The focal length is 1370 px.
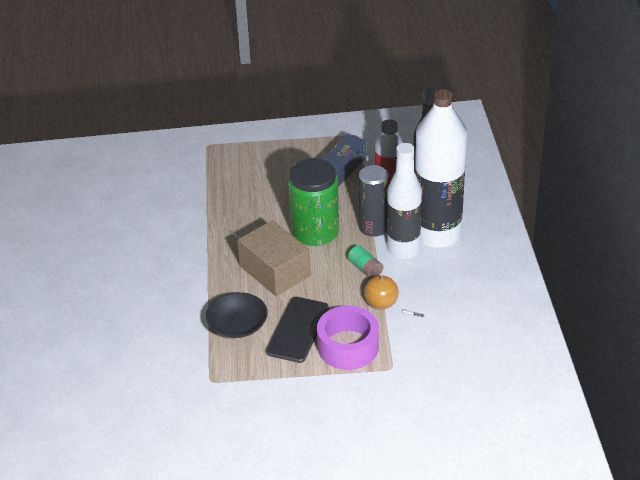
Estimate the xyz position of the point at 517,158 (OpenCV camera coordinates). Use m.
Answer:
(0.581, -0.240, 4.021)

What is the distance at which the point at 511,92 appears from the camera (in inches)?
167.86

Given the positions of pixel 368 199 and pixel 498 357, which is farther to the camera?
pixel 368 199

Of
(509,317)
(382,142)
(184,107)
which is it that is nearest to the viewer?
(509,317)

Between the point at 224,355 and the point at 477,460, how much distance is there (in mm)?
468

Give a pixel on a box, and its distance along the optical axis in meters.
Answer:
(274, 257), 2.386 meters

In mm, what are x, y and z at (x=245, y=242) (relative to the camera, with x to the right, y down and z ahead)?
(-132, 4, 2417)

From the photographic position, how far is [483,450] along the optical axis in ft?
7.023

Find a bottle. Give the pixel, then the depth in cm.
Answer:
[404,206], 238.7 cm

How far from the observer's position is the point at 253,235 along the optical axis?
2.430 meters

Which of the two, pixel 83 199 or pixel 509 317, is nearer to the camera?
pixel 509 317

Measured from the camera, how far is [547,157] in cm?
290.8

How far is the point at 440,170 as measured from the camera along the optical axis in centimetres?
236.9

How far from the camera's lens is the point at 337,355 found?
225.5 cm

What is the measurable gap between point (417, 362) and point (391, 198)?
30.0cm

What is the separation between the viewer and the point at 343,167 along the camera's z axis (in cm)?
261.2

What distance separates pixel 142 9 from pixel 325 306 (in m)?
2.549

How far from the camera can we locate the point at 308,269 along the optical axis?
7.967 feet

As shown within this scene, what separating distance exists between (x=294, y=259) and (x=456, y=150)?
338mm
